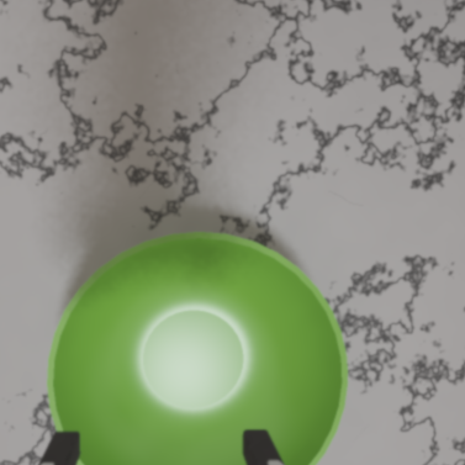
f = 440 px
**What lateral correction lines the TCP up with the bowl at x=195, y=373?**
2.0 centimetres right

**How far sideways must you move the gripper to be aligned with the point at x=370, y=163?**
11.9 centimetres right

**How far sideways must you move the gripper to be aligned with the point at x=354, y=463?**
11.9 centimetres right

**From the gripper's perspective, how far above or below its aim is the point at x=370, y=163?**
9.9 centimetres up

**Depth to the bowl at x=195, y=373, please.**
25.6 centimetres

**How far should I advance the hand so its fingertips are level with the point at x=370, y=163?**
12.6 centimetres

